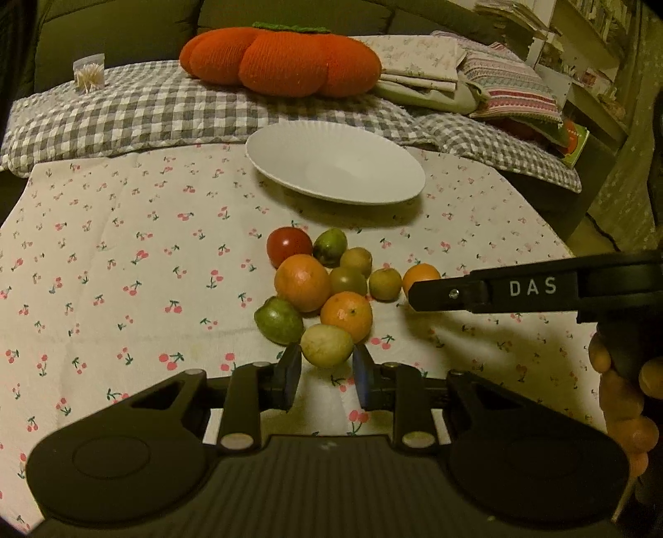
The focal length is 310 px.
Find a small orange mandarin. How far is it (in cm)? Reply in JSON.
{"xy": [347, 317], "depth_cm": 20.0}
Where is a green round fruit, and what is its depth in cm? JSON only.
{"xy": [279, 320], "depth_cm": 19.3}
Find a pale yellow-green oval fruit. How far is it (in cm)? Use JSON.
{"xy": [326, 346], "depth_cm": 15.0}
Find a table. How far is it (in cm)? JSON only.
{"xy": [104, 232], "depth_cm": 24.3}
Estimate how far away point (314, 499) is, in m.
0.044
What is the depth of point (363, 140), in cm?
40.2
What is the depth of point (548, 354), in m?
0.236
